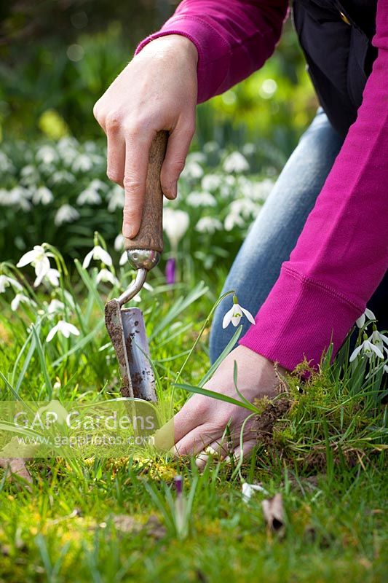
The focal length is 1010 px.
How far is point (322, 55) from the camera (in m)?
0.930
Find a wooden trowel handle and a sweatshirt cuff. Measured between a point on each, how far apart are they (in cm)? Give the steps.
Wooden trowel handle: at (151, 201), depth ≈ 79.9 cm
Sweatshirt cuff: at (300, 321), depth ≈ 77.1 cm
Difference across the image ≈ 14.8 cm
Depth difference = 79.9 − 77.1 = 2.8 cm
Total distance = √(difference across the image² + depth difference²) = √(14.8² + 2.8²) = 15.1 cm
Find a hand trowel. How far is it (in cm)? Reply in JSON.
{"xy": [142, 262], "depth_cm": 80.1}
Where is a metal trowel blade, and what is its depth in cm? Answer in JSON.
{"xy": [131, 350], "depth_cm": 81.8}
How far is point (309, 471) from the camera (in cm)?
75.4
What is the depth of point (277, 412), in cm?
76.2
